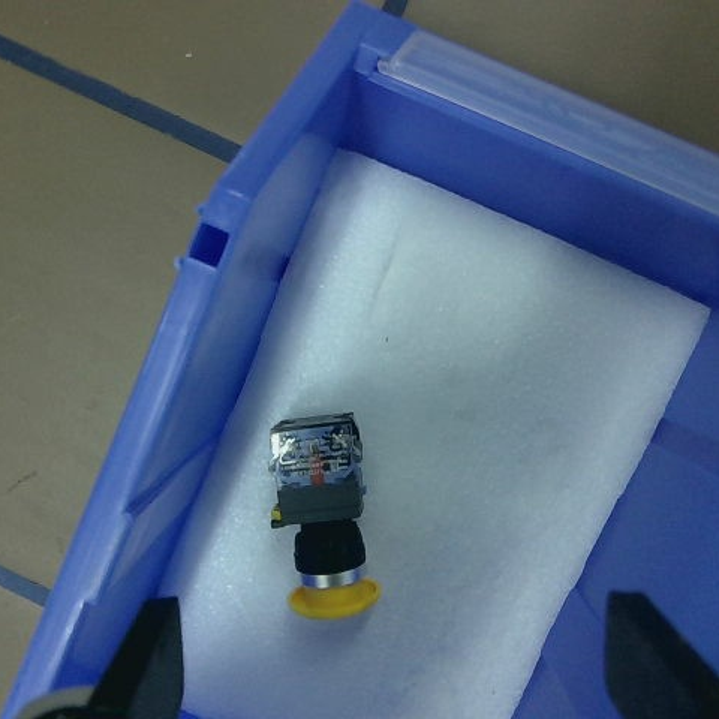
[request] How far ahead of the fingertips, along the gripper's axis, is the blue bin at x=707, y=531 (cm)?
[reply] About 7.5 cm.
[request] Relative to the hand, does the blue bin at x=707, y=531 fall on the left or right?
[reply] Right.
